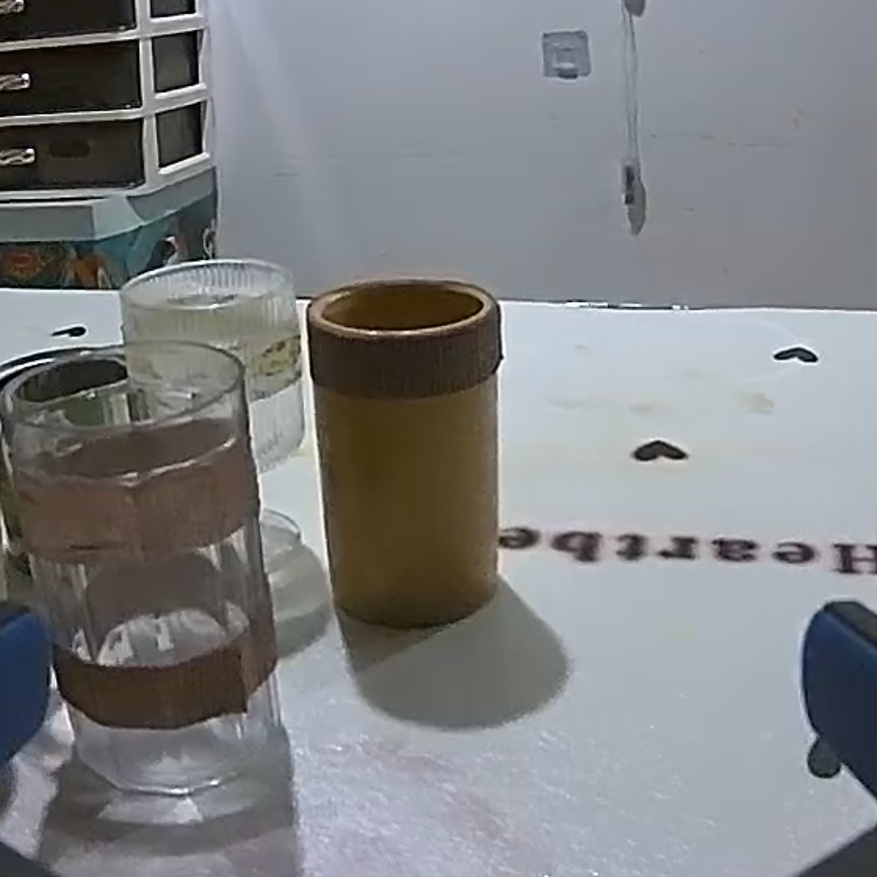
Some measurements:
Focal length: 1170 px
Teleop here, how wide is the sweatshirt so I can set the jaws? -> I don't see any sweatshirt in this image.
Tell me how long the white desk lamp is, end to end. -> I can't tell, because I don't see any white desk lamp.
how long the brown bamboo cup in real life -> About 13.6 cm.
